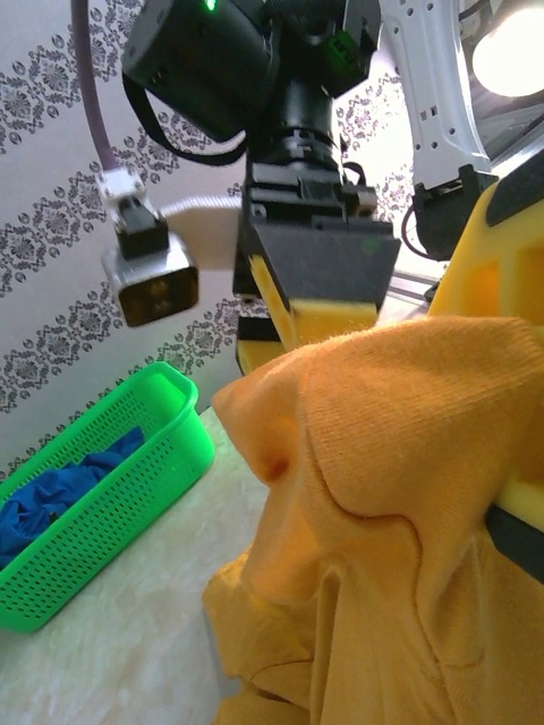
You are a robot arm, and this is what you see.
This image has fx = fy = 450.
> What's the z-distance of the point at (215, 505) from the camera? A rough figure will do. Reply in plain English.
Looking through the camera, the point at (215, 505) is about 20 in away.
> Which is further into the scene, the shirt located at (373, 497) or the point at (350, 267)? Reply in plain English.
Of the shirt located at (373, 497) and the point at (350, 267), the one with the larger depth is the point at (350, 267).
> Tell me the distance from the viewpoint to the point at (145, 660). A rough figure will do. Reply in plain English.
Seen from the camera, the point at (145, 660) lies at a depth of 15 in.
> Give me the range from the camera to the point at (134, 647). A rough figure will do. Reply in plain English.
The point at (134, 647) is at a depth of 16 in.
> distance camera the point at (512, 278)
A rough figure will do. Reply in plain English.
The depth of the point at (512, 278) is 2 in.
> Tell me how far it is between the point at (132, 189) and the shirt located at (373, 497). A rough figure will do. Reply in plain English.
The direct distance between the point at (132, 189) and the shirt located at (373, 497) works out to 7 in.
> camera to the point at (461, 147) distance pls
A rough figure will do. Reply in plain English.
In this image, the depth of the point at (461, 147) is roughly 16 in.
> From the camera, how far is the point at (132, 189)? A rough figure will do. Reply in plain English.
Looking through the camera, the point at (132, 189) is about 8 in away.
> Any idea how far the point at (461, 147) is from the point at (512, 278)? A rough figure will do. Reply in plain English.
Measured point to point, the point at (461, 147) and the point at (512, 278) are 17 in apart.
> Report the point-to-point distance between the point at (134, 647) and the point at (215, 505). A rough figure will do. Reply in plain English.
The point at (134, 647) and the point at (215, 505) sit about 6 in from each other.
